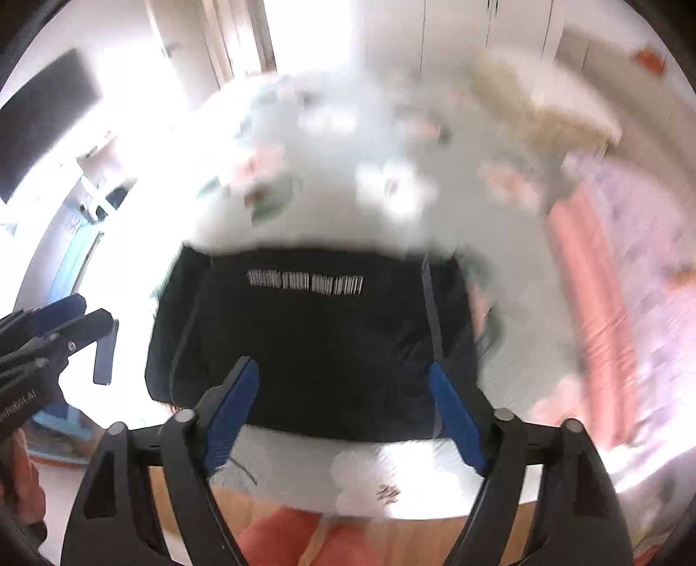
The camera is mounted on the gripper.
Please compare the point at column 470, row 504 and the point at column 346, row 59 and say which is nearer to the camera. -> point at column 470, row 504
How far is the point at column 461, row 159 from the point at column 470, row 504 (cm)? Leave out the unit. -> 83.9
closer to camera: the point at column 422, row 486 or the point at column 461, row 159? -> point at column 422, row 486
